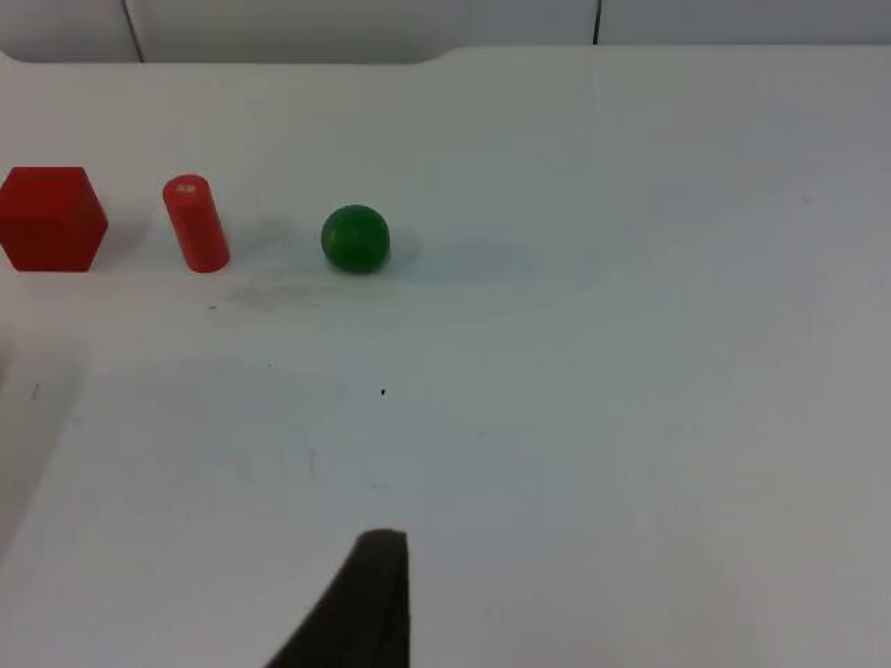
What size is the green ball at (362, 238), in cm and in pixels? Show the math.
True span ≈ 4.3 cm
Edges: (320, 238), (389, 238)
Span in the image = 389 - 320 = 69 px
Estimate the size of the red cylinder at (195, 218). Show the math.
True span ≈ 6.5 cm
Edges: (180, 176), (214, 270)
Span in the image = sqrt((214 - 180)^2 + (270 - 176)^2) = 100 px
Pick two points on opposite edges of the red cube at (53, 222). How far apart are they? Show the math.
True span ≈ 6.7 cm
Edges: (53, 167), (53, 270)
Span in the image = 270 - 167 = 103 px
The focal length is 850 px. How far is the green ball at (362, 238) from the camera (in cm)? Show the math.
Depth = focal length * true span / span in the image = 850 * 4.3 / 69 = 53.0 cm
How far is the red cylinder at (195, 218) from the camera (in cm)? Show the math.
Depth = focal length * true span / span in the image = 850 * 6.5 / 100 = 55.2 cm
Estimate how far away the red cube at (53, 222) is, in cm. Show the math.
Depth = focal length * true span / span in the image = 850 * 6.7 / 103 = 55.3 cm
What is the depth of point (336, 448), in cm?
47.1
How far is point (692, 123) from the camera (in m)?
0.66
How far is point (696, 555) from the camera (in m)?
0.42
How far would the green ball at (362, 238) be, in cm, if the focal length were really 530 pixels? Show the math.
Depth = focal length * true span / span in the image = 530 * 4.3 / 69 = 33.0 cm
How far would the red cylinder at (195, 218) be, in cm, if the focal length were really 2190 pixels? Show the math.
Depth = focal length * true span / span in the image = 2190 * 6.5 / 100 = 142.3 cm
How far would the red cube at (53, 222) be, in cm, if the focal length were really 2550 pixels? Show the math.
Depth = focal length * true span / span in the image = 2550 * 6.7 / 103 = 165.9 cm
